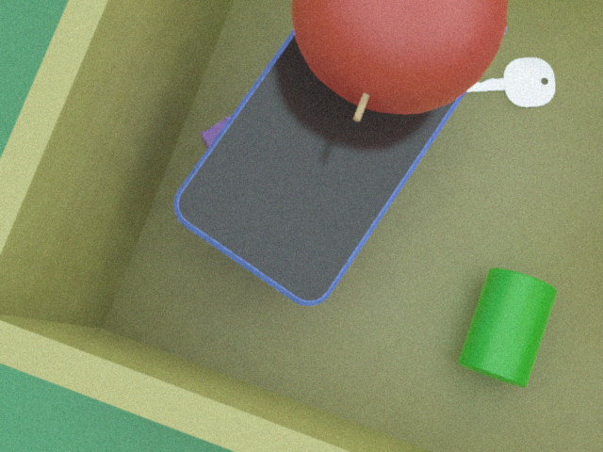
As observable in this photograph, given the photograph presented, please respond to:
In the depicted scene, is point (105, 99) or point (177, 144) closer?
point (105, 99)

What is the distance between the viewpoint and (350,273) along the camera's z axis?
420mm

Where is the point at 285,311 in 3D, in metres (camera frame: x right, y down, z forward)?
(-0.008, 0.042, 0.417)

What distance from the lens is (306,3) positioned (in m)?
0.297

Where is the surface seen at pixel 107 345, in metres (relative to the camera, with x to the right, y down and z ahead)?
(-0.071, 0.043, 0.313)

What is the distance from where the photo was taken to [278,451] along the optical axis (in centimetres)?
24.5

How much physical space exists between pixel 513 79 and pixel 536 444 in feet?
0.591

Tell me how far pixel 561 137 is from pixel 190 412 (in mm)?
265

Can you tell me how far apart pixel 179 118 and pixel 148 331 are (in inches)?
4.12

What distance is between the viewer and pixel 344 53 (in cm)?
29.2

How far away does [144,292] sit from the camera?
0.418 m

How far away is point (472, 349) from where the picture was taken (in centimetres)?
39.0

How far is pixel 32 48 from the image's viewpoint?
44.1 centimetres

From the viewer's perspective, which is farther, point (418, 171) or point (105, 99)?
point (418, 171)

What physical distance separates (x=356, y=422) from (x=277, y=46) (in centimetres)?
19.1

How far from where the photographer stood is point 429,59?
286 millimetres
